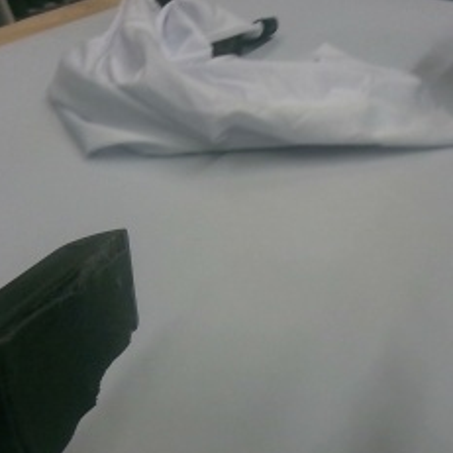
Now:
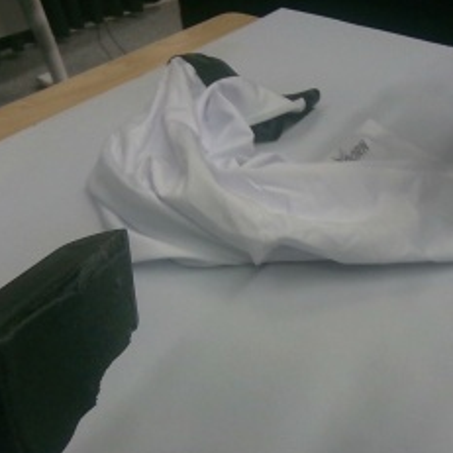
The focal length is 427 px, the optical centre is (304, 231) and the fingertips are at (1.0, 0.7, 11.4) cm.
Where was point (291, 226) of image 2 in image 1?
[244, 103]
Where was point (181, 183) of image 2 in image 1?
[139, 71]
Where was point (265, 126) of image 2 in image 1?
[224, 45]
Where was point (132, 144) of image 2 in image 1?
[91, 51]
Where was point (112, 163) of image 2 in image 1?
[72, 66]
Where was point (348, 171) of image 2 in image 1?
[301, 67]
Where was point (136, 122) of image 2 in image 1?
[95, 36]
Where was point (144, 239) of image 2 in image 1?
[101, 129]
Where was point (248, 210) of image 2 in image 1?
[203, 90]
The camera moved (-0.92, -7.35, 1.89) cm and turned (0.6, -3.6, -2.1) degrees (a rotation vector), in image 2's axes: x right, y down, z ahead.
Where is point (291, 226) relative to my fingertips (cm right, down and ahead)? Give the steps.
Match in image 1: (244, 103)
Lens distortion: small
Without the rotation = (244, 103) rotated by (-0.6, 3.6, 2.1) degrees = (276, 107)
Disparity in y = 107 − 226 = -119 px
Pixels from centre = 107 − 231 = -124 px
Depth = (focal length × move down − pixels from centre × move ahead) ÷ disparity = (427 × (-7.35) − (-124) × 1.89) ÷ (-119) = (-3138.45 − (-234.36)) ÷ (-119) = -2904.09 ÷ (-119) = 24.4 cm
Right of the camera = (x − centre x) × depth ÷ focal length = (291 − 304) × 24.4 ÷ 427 = -0.7 cm
Down from the camera = (y − centre y) × depth ÷ focal length = (226 − 231) × 24.4 ÷ 427 = -0.3 cm
From the fingertips = (right, down, depth) − fingertips = (-0.7, -0.3, 24.4) − (1.0, 0.7, 11.4) = (-1.7, -1.0, 13.0) cm
Between the fingers? no
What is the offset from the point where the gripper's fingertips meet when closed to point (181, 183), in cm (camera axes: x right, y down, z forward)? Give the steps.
Match in image 1: (139, 71)
Lens distortion: small
Without the rotation = (139, 71) rotated by (-0.6, 3.6, 2.1) degrees = (175, 74)
Disparity in y = 74 − 183 = -109 px
Pixels from centre = 74 − 231 = -157 px
Depth = (focal length × move down − pixels from centre × move ahead) ÷ disparity = (427 × (-7.35) − (-157) × 1.89) ÷ (-109) = (-3138.45 − (-296.73)) ÷ (-109) = -2841.72 ÷ (-109) = 26.1 cm
Right of the camera = (x − centre x) × depth ÷ focal length = (181 − 304) × 26.1 ÷ 427 = -7.5 cm
Down from the camera = (y − centre y) × depth ÷ focal length = (183 − 231) × 26.1 ÷ 427 = -2.9 cm
From the fingertips = (right, down, depth) − fingertips = (-7.5, -2.9, 26.1) − (1.0, 0.7, 11.4) = (-8.5, -3.6, 14.7) cm
Between the fingers? no
